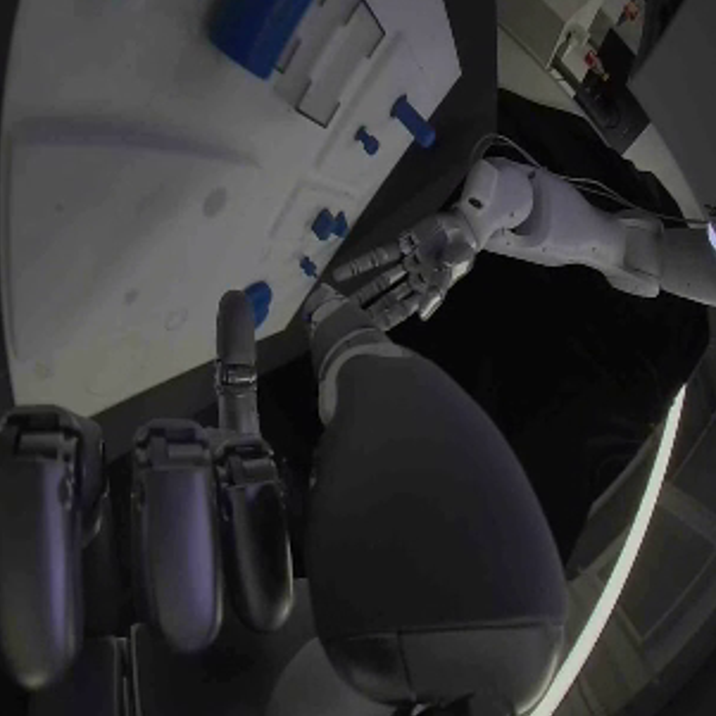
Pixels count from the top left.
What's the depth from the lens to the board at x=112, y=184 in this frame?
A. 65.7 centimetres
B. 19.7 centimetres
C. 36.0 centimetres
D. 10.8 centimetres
D. 10.8 centimetres
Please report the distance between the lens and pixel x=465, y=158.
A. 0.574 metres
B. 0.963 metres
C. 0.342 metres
A. 0.574 metres
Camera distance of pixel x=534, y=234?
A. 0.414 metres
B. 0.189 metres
A. 0.414 metres
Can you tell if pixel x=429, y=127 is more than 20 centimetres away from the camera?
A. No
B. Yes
B. Yes
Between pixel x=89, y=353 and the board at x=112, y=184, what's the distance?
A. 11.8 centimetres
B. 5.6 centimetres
A. 11.8 centimetres
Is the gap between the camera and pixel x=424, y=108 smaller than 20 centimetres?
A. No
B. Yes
A. No
